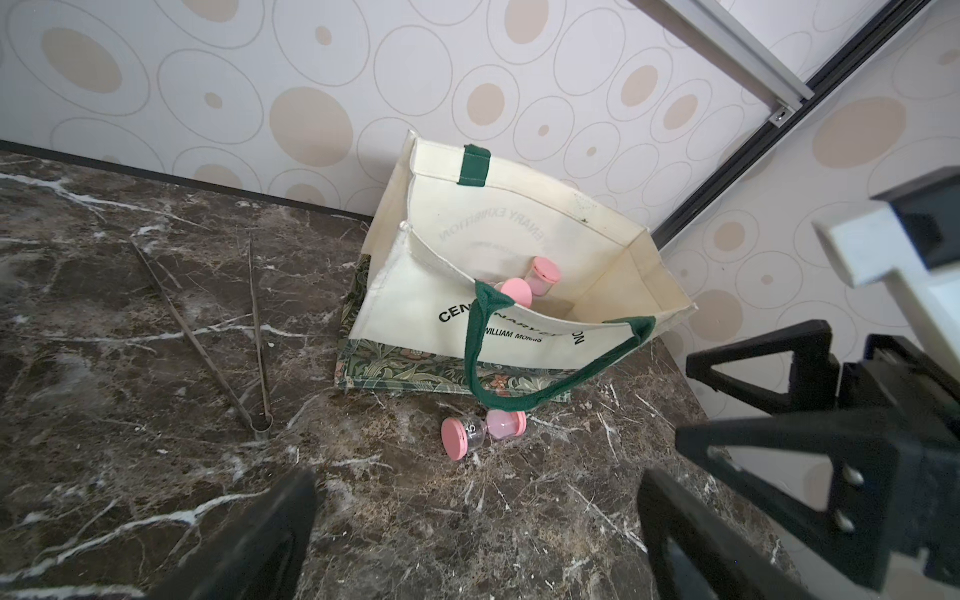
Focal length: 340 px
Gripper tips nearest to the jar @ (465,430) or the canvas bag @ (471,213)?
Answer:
the jar
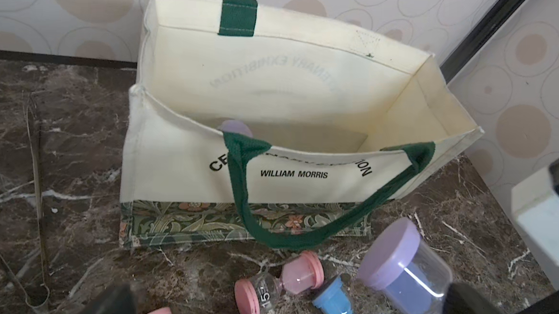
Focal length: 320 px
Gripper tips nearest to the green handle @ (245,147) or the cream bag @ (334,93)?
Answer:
the green handle
